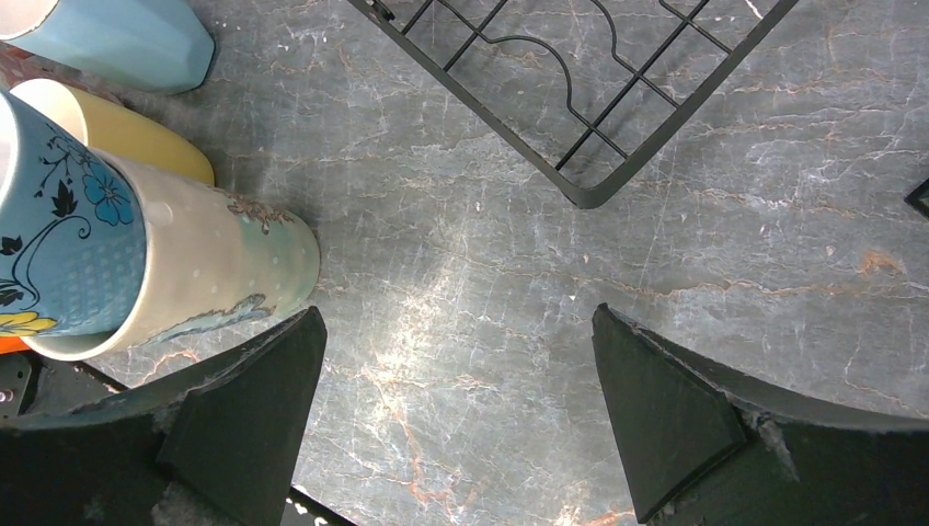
> To put a marker next to the blue cup at 72,227 on the side nearest the beige cup at 233,249, should it go on the right or left of the blue cup at 72,227 in the photo?
right
> If tape were laid horizontally from the left edge of the picture, which would it reach only using more tape, the beige cup at 233,249 or the blue cup at 72,227?
the beige cup
> If the gripper always grabs whichever remaining object is closest to the camera, would it grab the blue cup at 72,227 later than the beige cup at 233,249?
no
